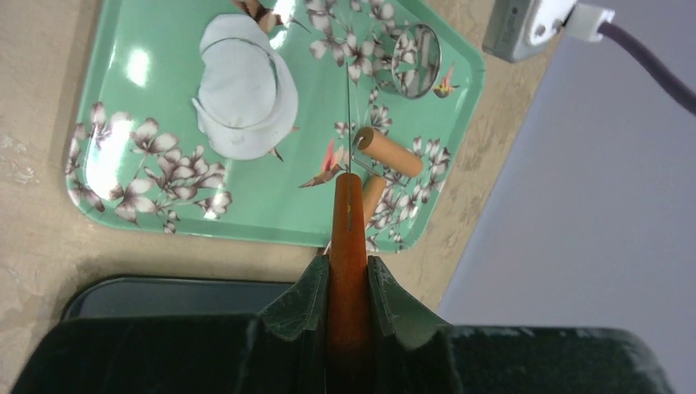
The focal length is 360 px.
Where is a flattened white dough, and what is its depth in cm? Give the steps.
Pixel: (246, 90)
Edges: (236, 160), (256, 23)
Apparent size = sqrt((256 - 236)^2 + (160 - 23)^2) = 138 px
Actual size: about 12.3 cm
Distance from the camera = focal length * actual size / apparent size = 360 * 12.3 / 138 = 32.1 cm
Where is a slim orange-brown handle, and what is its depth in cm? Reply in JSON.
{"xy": [348, 213], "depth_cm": 15.3}
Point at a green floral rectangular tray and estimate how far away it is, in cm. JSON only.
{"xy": [263, 197], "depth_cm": 38.1}
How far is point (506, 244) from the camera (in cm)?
67.2
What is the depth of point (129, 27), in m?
0.26
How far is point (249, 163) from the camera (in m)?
0.36
